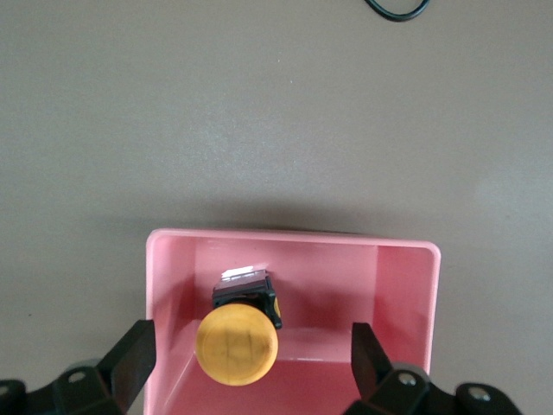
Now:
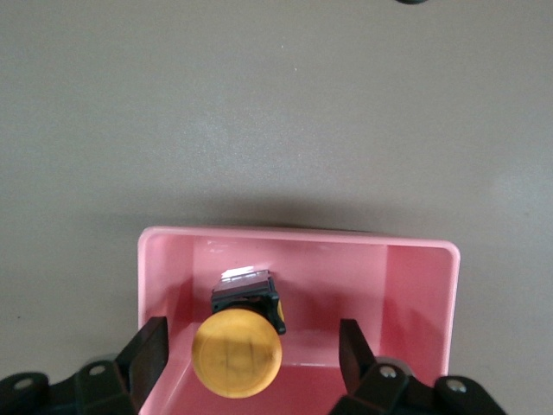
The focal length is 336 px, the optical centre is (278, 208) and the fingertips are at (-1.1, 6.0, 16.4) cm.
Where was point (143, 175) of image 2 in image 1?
[147, 180]
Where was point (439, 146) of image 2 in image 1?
[426, 153]
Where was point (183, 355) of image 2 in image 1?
[186, 349]
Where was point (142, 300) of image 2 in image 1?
[149, 297]
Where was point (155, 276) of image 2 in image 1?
[160, 275]
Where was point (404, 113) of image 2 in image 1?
[393, 123]
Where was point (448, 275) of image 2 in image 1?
[430, 273]
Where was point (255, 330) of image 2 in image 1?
[254, 322]
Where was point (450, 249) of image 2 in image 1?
[432, 249]
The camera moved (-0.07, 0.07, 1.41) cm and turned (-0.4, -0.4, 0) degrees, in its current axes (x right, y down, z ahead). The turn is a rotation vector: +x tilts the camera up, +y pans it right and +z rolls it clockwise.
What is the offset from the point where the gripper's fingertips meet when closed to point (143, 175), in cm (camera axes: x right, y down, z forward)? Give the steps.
Match in image 1: (147, 180)
Lens distortion: small
Corrected for the turn = (147, 180) rotated by (0.4, 0.4, 0) degrees = (150, 178)
Shift in x = 150 - 143 = 7 px, too small to triangulate
Estimated depth: about 21.3 cm
Right of the camera: about -8.7 cm
Down from the camera: about -2.2 cm
From the fingertips = (right, down, depth) - fingertips = (-8.7, -2.2, 21.3) - (-1.1, 6.0, 16.4) = (-7.6, -8.2, 4.9) cm
Would the fingertips close on that exact spot? no
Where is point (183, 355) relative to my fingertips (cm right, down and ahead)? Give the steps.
Match in image 1: (186, 349)
Lens distortion: small
Corrected for the turn = (186, 349) rotated by (0.4, 0.4, 0) degrees = (189, 346)
Shift in y = 346 - 355 = -9 px, too small to triangulate
Estimated depth: about 20.4 cm
Right of the camera = (x - centre x) * depth / focal length = (183 - 278) * 20.4 / 336 = -5.8 cm
Down from the camera = (y - centre y) * depth / focal length = (355 - 208) * 20.4 / 336 = 8.9 cm
From the fingertips = (right, down, depth) - fingertips = (-5.8, 8.9, 20.4) - (-1.1, 6.0, 16.4) = (-4.7, 2.9, 4.0) cm
Would the fingertips close on that exact spot? no
